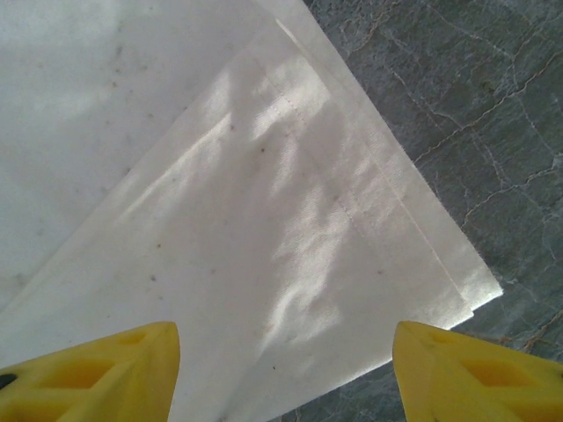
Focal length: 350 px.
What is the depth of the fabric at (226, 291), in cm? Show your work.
Actual size: about 15.8 cm
Opposite edges: (103, 100), (300, 404)
Size in the image = sqrt((300 - 103)^2 + (404 - 100)^2) = 362 px
Depth = focal length * actual size / size in the image = 350 * 15.8 / 362 = 15.3 cm
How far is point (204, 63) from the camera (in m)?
0.136
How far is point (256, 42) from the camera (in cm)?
13.4
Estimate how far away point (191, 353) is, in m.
0.155
